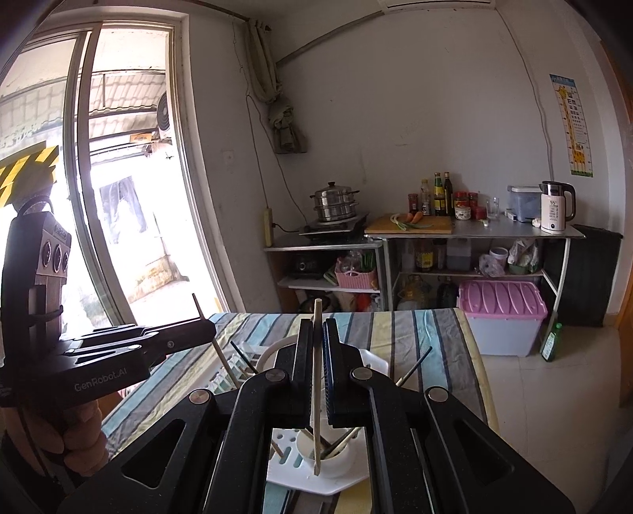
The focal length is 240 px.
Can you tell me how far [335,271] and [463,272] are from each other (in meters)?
0.787

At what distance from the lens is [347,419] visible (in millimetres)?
67

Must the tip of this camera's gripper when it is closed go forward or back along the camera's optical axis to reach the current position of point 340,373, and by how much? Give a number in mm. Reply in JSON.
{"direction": "back", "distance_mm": 48}

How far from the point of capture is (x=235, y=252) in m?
1.324

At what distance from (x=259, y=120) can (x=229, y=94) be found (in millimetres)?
300

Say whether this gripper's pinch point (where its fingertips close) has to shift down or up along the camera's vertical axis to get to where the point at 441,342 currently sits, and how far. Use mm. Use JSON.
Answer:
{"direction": "down", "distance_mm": 122}

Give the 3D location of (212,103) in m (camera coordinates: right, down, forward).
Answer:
(-0.578, -0.912, 1.064)

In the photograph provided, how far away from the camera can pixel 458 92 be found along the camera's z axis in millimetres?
1007

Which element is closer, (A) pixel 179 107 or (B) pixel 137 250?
(A) pixel 179 107

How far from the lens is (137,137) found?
204.4 cm

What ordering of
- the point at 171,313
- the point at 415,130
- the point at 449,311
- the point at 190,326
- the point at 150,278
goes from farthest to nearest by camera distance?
the point at 150,278, the point at 171,313, the point at 415,130, the point at 449,311, the point at 190,326

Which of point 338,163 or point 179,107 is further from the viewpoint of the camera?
point 338,163

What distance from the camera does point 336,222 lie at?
4.364ft

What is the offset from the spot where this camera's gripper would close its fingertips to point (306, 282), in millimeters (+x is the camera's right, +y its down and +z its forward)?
(-56, 72, 1413)

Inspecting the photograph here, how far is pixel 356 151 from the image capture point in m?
1.482

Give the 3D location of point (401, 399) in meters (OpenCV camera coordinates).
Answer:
(0.028, 0.042, 0.065)

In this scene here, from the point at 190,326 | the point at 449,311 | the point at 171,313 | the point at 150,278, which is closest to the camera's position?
the point at 190,326

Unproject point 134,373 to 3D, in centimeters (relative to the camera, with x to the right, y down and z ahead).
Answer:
(-8.8, 5.3, 8.6)

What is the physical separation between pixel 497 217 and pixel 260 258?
4.737 ft

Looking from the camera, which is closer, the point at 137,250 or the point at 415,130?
the point at 415,130

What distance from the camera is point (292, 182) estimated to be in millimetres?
1757

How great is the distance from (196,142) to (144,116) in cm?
208.4

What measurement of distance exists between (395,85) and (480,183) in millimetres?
808

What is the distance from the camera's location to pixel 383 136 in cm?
135.8

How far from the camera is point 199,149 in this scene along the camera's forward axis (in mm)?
1079

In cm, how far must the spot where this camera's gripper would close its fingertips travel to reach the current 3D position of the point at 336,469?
23.5

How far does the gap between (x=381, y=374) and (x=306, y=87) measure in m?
1.875
